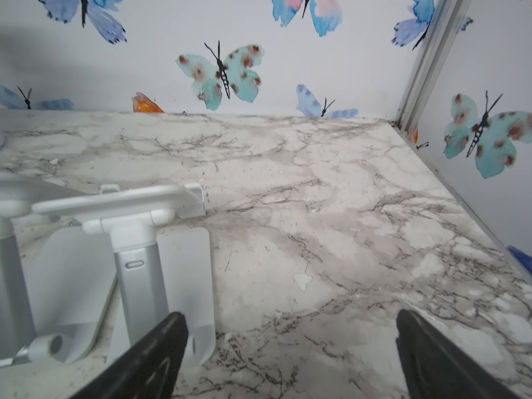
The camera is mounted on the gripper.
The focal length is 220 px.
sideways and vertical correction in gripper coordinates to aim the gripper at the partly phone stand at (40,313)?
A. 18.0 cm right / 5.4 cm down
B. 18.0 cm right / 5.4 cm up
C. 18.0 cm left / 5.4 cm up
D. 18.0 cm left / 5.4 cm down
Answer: D
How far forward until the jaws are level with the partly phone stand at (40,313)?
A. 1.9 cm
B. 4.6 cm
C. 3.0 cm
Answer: B
